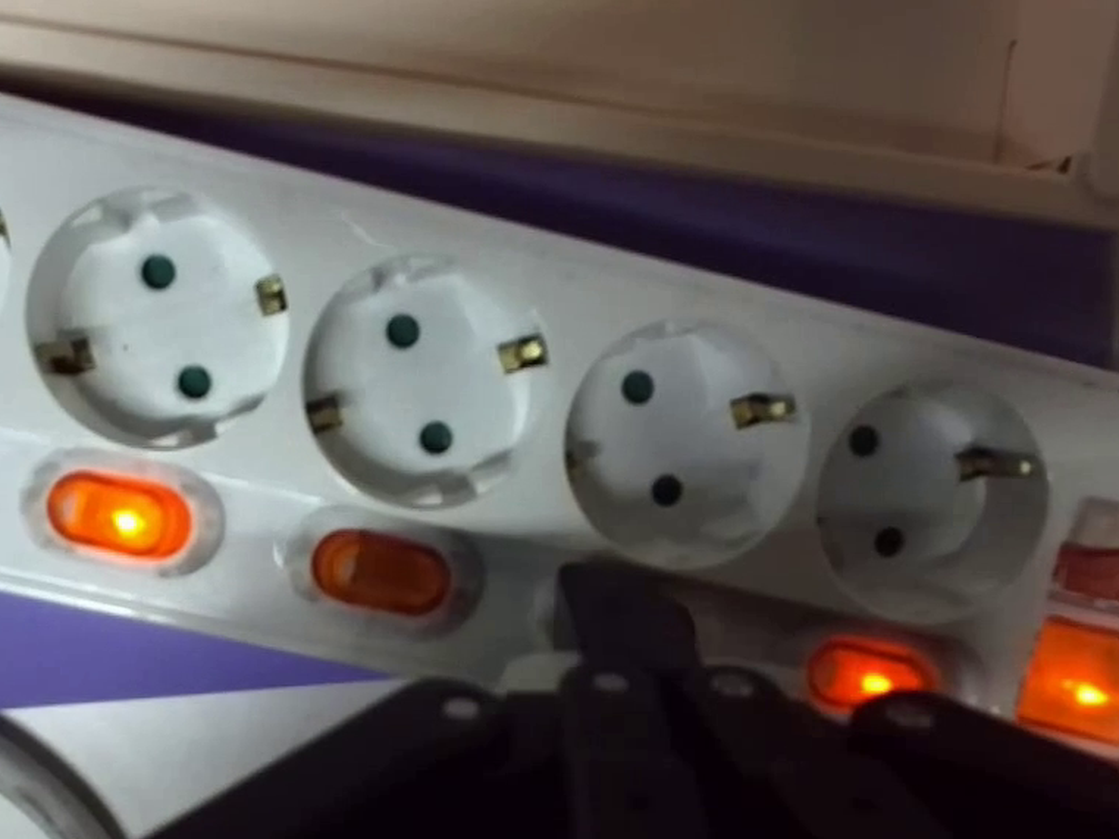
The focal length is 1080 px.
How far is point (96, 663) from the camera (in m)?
0.207
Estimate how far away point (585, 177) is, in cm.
19.9
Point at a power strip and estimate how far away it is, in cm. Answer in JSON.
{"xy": [429, 398], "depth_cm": 18.5}
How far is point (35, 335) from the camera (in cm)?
16.7
